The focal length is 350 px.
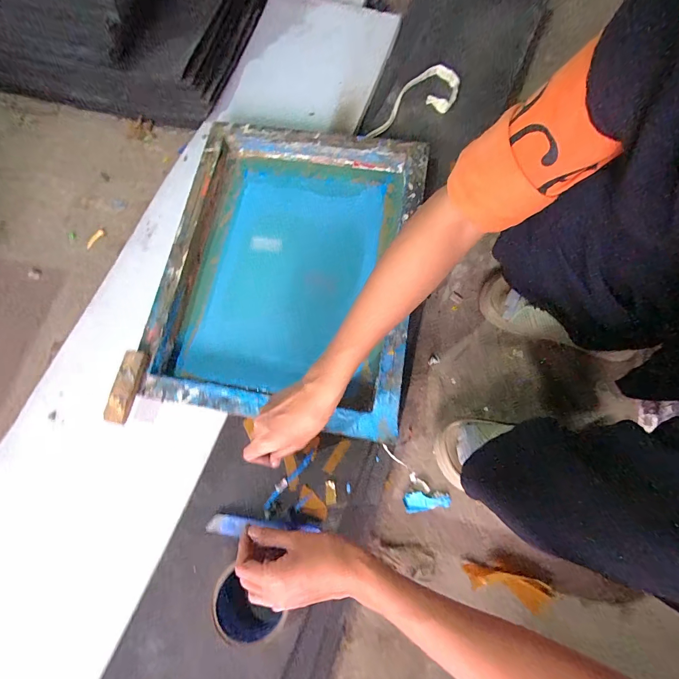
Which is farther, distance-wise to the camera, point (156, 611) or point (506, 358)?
point (506, 358)

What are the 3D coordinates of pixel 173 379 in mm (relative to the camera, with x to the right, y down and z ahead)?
(-220, 52, 459)

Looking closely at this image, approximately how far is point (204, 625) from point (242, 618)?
6.4 centimetres

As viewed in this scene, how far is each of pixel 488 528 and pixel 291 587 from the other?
313mm

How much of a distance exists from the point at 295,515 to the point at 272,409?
0.167 meters

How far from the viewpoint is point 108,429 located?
48.8 centimetres

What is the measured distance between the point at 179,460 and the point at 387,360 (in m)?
0.323

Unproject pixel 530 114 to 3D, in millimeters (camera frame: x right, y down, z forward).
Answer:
(129, -153, 236)

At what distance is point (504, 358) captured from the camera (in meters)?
0.570

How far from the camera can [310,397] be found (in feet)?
1.154

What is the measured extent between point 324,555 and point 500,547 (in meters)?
0.302

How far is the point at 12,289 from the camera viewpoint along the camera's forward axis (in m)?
0.602

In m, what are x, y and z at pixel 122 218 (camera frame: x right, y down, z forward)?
(-0.390, -0.218, 0.626)

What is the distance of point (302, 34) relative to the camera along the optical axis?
2.247 ft

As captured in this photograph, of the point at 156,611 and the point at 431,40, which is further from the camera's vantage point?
the point at 431,40

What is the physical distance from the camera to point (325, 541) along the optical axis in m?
0.334

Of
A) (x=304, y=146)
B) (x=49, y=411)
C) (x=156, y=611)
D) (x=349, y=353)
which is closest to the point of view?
(x=349, y=353)

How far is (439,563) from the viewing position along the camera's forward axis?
480 millimetres

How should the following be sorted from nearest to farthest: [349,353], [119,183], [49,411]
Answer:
[349,353], [49,411], [119,183]

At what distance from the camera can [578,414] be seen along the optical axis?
1.760 ft

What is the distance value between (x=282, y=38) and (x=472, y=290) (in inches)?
23.97

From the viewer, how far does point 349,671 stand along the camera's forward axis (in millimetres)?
447

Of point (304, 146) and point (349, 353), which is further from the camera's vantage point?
point (304, 146)
